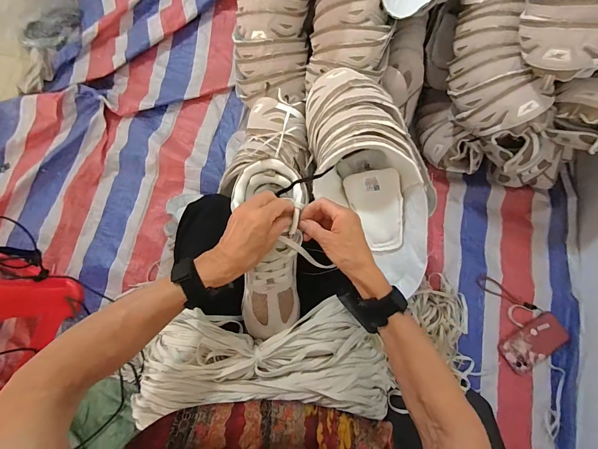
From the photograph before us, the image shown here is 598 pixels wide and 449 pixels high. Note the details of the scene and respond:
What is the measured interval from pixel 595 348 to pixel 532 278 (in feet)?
0.599

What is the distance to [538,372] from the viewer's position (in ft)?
2.377

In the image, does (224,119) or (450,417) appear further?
(224,119)

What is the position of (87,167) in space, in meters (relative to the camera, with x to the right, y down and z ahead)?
(-0.559, -0.151, 0.840)

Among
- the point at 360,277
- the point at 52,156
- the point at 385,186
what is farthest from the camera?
the point at 52,156

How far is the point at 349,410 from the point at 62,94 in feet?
3.340

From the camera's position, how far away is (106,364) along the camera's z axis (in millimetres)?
309

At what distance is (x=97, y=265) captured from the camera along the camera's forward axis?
79.3 centimetres

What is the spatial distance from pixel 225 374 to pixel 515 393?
69.3 cm

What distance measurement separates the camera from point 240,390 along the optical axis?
410 mm

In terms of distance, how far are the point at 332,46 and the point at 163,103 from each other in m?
0.519

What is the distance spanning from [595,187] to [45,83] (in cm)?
144.7

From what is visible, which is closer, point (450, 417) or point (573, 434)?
point (450, 417)

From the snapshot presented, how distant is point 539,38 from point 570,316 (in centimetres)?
61.8

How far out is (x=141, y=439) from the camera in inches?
12.54

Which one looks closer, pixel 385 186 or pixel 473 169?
pixel 385 186

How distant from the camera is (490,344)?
2.459ft

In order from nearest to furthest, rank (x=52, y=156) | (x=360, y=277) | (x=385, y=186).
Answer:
(x=360, y=277) → (x=385, y=186) → (x=52, y=156)

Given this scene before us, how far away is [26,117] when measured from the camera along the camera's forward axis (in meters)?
0.853

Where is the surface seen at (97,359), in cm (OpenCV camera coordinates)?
(-19.2, 12.8, 30.2)

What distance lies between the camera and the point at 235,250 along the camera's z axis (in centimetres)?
36.3

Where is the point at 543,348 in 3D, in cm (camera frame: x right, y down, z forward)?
(56.2, 28.4, 73.0)

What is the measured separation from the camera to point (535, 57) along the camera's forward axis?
1.759ft
